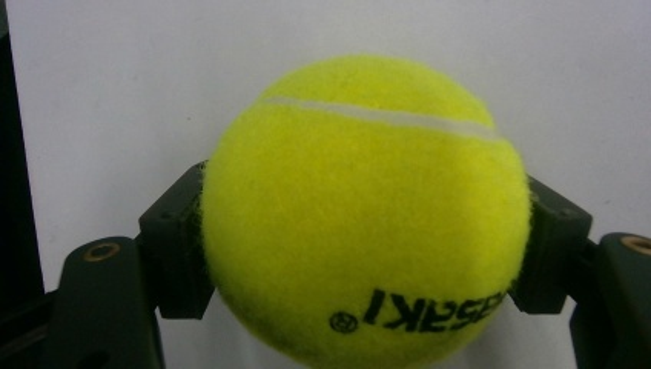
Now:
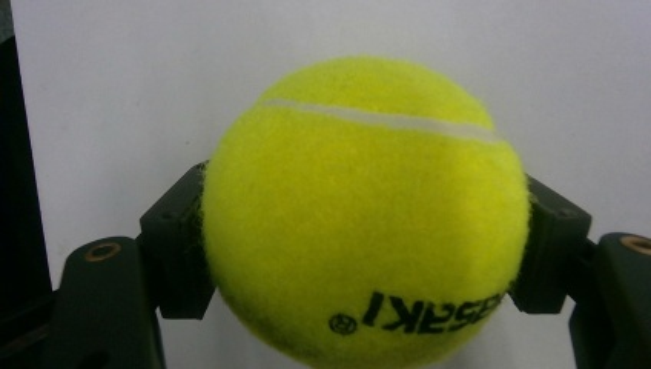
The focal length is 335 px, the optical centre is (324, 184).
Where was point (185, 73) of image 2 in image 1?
[183, 44]
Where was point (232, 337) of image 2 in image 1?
[240, 334]
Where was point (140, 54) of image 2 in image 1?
[135, 27]
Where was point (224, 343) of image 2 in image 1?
[232, 341]
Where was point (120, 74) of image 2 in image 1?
[114, 49]
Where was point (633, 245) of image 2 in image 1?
on the gripper
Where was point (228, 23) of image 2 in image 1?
out of view
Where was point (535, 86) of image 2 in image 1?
[579, 43]
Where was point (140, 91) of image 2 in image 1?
[136, 66]
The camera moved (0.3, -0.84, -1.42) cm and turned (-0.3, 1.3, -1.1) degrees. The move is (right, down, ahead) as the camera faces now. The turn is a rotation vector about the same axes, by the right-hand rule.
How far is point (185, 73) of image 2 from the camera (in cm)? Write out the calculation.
Match in image 1: (183, 44)
Lens distortion: small
Corrected for the turn = (183, 44) rotated by (0.3, -1.3, 1.1) degrees = (176, 38)
Disparity in y = 38 - 73 = -35 px
Pixels from centre = 38 - 184 = -146 px
Depth = (focal length × move down - pixels from centre × move ahead) / disparity = (335 × (-0.84) - (-146) × (-1.42)) / (-35) = (-281.4 - 207.32) / (-35) = -488.72 / (-35) = 14.0 cm
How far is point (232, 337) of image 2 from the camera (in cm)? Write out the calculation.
Match in image 1: (240, 334)
Lens distortion: small
Corrected for the turn = (240, 334) rotated by (0.3, -1.3, 1.1) degrees = (229, 331)
Disparity in y = 331 - 337 = -6 px, too small to triangulate
Depth ≈ 12.4 cm
